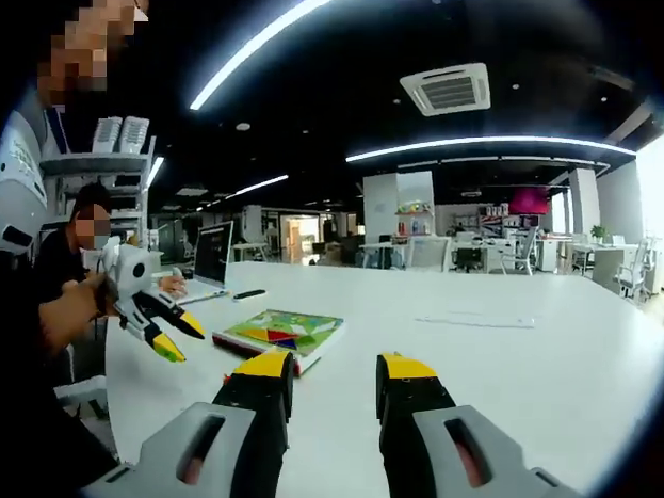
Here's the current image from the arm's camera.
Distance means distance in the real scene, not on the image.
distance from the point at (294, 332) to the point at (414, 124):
3.46 m
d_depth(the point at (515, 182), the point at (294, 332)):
3.70 m
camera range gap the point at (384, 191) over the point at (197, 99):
3.51 m
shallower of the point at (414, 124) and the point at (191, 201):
The point at (414, 124)
